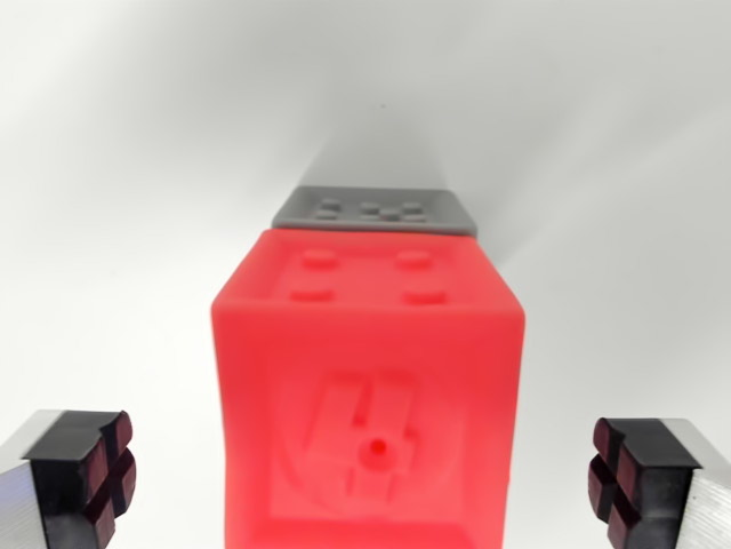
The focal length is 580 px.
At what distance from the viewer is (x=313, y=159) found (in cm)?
19.2

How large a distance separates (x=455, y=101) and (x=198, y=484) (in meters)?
0.174

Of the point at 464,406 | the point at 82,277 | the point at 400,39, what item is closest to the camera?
the point at 464,406

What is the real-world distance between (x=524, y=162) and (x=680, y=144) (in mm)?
51

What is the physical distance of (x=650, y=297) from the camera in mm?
208

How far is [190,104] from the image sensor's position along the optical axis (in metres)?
0.187

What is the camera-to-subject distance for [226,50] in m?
0.182

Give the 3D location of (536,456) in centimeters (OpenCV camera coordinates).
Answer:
(6.3, 7.1, 22.8)

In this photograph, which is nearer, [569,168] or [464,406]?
[464,406]

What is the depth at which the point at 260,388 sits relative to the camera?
0.103 metres

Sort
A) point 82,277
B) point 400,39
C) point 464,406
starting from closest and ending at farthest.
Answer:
point 464,406 → point 400,39 → point 82,277

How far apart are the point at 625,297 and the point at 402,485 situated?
0.436 feet

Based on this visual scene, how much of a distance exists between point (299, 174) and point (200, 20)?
55mm

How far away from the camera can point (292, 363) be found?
0.336 feet

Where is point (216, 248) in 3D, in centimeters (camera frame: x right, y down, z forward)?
(-5.5, -1.0, 20.1)

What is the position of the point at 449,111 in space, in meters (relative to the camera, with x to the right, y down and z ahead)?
(0.024, -0.053, 0.188)

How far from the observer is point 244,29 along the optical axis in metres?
0.180

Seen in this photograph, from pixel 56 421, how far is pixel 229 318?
39 mm

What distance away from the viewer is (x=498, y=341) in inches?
3.90

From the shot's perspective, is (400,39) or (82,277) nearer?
(400,39)

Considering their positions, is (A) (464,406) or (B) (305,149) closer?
(A) (464,406)

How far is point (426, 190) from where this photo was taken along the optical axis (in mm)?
195

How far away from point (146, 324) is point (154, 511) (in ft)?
0.268
